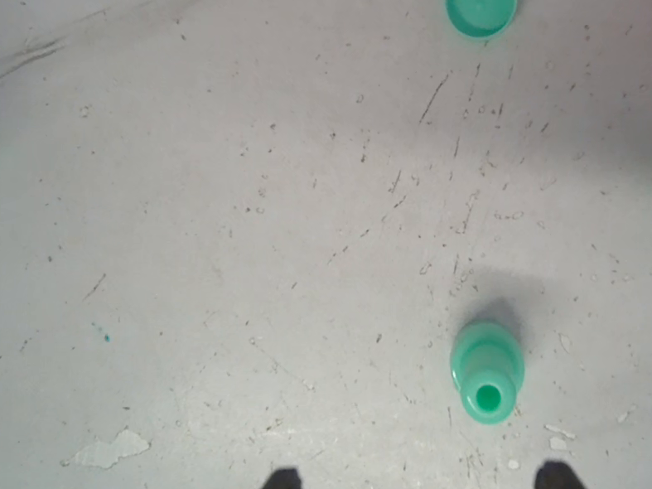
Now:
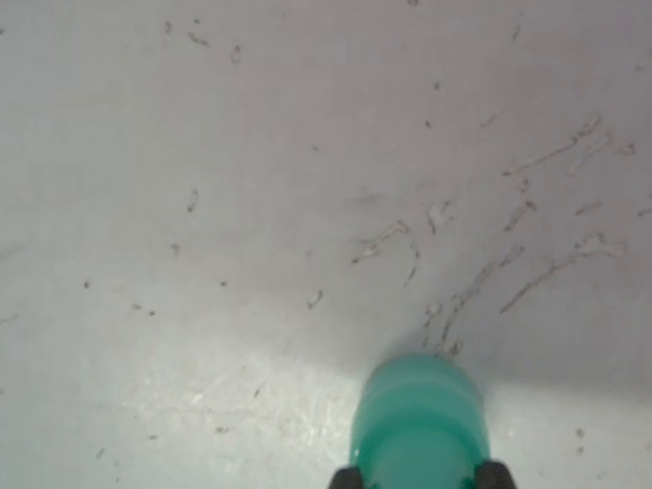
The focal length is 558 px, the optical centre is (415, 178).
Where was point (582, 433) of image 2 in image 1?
[588, 27]
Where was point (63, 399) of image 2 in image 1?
[300, 24]
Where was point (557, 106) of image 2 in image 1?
out of view
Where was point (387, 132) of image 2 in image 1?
out of view
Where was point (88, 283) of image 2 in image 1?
out of view
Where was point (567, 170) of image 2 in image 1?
out of view
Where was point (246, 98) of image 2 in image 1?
out of view
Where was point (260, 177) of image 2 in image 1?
out of view
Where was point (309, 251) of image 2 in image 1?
out of view
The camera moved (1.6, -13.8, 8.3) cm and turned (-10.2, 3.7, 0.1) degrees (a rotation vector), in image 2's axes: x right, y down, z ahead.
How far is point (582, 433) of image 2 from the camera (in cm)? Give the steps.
Same point in image 1: (588, 27)
Lens distortion: small, but non-square pixels can throw off triangulation
Estimated depth ~ 11.5 cm
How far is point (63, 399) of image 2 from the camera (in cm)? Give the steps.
Same point in image 1: (300, 24)
Lens distortion: small, but non-square pixels can throw off triangulation
Estimated depth ~ 11.9 cm
